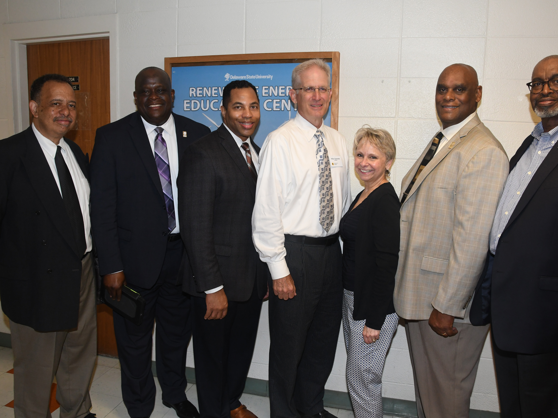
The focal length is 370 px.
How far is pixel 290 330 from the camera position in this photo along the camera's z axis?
81.2 inches

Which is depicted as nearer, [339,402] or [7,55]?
[339,402]

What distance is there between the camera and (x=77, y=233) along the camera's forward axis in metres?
2.10

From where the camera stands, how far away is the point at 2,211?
2.00 m

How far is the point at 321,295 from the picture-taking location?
208 cm

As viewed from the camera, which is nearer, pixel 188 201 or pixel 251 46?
pixel 188 201

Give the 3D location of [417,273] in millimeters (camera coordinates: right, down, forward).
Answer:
(690, 322, 1834)

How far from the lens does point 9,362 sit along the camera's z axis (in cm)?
313

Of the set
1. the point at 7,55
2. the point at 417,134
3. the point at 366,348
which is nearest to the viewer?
the point at 366,348

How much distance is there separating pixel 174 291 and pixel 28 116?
2131mm

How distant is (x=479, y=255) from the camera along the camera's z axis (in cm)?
165

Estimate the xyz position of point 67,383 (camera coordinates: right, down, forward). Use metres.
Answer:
(-1.27, 1.05, 2.29)

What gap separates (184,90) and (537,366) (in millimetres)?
2638

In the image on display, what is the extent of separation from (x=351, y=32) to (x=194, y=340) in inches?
85.1

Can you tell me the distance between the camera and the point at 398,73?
2.38 meters

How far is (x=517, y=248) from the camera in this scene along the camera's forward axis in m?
1.57

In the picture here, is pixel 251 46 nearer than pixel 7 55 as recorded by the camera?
Yes

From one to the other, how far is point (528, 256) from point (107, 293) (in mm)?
2226

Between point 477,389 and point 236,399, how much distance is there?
5.23 ft

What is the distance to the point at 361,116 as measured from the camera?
8.08 ft

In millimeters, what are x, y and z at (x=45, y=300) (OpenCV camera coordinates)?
(-1225, 481, 2001)

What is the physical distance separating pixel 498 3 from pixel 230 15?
1708 mm

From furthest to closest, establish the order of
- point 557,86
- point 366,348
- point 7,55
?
point 7,55 → point 366,348 → point 557,86
